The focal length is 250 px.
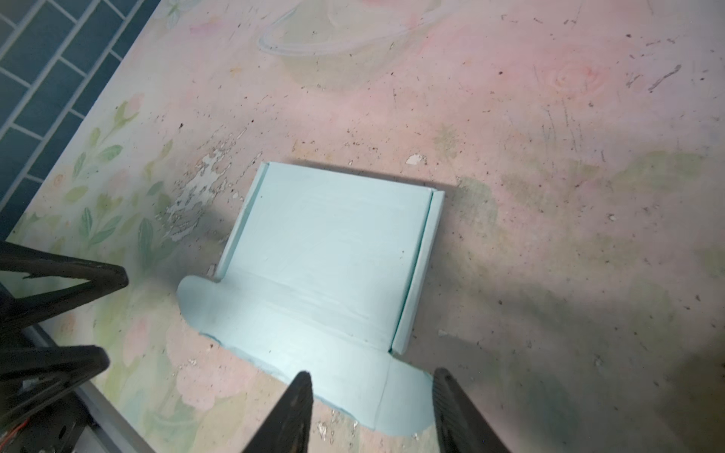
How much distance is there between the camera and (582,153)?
0.191 meters

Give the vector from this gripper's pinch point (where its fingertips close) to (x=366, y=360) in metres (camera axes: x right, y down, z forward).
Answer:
(0.000, 0.019, 0.058)

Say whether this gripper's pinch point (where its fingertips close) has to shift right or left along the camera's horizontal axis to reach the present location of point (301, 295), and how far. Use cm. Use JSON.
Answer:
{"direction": "left", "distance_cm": 4.5}

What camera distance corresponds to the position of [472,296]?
185 mm

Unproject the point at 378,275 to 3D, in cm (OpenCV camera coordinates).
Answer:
(0.7, 2.4, 16.6)

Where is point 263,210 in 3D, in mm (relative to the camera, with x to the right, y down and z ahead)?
(-86, -20, 209)

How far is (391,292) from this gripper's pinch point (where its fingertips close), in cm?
7.0

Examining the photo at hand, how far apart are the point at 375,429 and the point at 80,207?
0.482 m

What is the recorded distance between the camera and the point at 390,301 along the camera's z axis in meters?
0.159

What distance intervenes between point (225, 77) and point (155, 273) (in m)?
0.252

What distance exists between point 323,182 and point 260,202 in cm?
5.7

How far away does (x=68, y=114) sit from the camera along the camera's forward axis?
0.454 meters

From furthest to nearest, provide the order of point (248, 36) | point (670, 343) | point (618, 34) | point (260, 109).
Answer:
point (248, 36) → point (260, 109) → point (618, 34) → point (670, 343)

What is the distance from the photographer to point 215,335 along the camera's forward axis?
190 millimetres

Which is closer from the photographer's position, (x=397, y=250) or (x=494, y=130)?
(x=397, y=250)

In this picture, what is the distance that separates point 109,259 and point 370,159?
337 mm

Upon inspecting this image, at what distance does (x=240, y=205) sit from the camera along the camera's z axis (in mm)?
273

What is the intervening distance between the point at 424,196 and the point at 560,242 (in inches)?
3.96

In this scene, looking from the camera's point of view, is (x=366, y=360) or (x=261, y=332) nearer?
(x=366, y=360)

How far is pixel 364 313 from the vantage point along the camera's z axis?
16.1 cm

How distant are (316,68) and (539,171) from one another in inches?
10.17

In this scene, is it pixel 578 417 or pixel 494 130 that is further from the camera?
pixel 494 130

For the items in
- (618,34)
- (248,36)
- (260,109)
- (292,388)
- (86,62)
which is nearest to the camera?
(292,388)

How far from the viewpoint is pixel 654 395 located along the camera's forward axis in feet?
0.473

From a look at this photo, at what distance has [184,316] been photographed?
0.660ft

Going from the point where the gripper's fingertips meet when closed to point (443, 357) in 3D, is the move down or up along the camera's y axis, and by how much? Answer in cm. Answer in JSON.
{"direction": "down", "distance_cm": 2.9}

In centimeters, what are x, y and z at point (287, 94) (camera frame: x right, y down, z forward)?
(-9.7, -15.8, 30.3)
